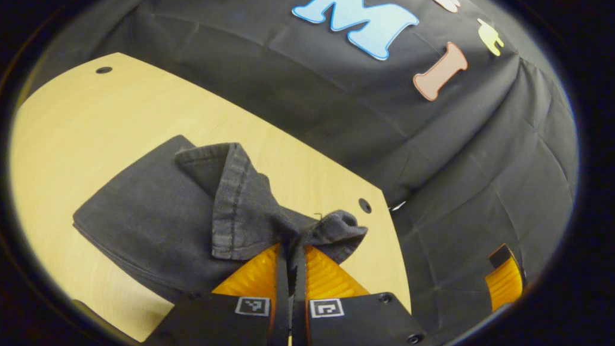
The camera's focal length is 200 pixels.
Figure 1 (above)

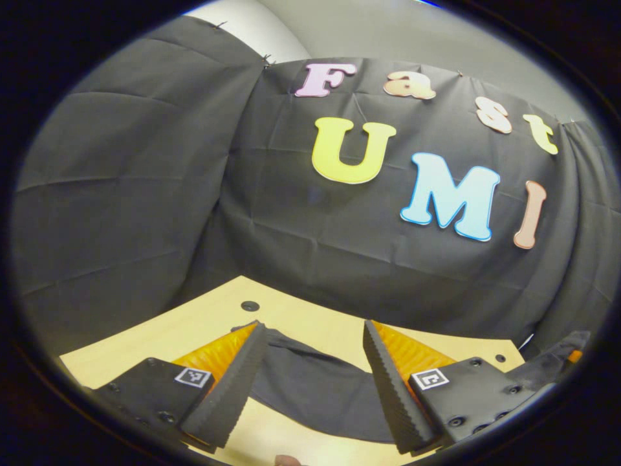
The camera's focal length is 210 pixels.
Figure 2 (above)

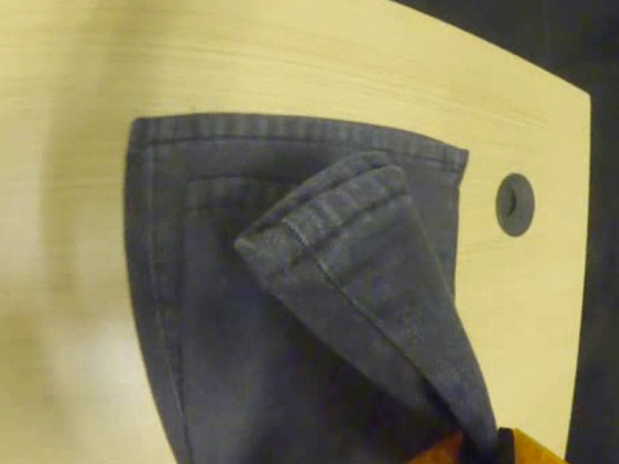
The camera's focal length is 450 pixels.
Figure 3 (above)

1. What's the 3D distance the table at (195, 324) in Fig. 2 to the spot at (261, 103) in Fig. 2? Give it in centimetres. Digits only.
121.9
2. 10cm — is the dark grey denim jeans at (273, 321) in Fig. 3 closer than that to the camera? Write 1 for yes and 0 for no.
0
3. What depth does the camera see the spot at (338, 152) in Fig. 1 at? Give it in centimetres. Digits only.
76.8
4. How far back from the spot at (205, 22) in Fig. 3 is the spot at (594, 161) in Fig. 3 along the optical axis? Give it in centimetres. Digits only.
37.6
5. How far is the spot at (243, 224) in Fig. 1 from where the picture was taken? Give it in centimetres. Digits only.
14.3
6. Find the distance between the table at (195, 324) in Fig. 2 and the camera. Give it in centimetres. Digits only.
44.2
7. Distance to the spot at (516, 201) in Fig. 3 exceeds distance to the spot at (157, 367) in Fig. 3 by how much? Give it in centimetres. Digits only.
16.4
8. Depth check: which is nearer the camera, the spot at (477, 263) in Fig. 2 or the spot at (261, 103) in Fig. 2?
spot at (477, 263) in Fig. 2
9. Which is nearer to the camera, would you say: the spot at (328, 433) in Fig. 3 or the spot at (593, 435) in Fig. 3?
spot at (328, 433) in Fig. 3
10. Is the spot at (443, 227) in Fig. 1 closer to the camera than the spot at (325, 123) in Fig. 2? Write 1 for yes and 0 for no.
1
